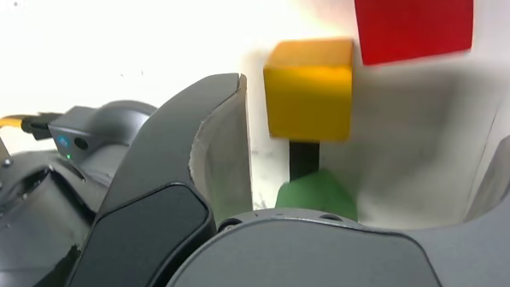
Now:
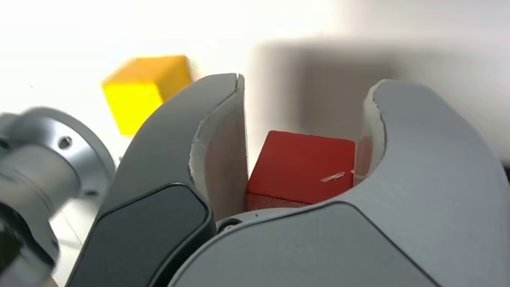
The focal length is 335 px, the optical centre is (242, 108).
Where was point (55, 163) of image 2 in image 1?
hidden
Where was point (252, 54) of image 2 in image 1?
hidden
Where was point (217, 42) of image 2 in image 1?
hidden
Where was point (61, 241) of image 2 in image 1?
hidden
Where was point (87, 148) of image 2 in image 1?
hidden
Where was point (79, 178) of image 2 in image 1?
hidden
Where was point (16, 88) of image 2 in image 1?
[100, 76]
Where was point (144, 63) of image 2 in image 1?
[303, 46]
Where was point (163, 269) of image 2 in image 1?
on the gripper
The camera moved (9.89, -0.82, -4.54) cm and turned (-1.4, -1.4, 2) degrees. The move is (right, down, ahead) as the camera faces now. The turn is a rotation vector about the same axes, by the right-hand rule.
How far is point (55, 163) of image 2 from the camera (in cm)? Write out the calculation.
Same point in image 1: hidden, so can't triangulate
Depth by eye ≈ 27.8 cm
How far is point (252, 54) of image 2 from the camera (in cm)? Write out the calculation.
Same point in image 1: hidden, so can't triangulate
Depth by eye ≈ 20.6 cm
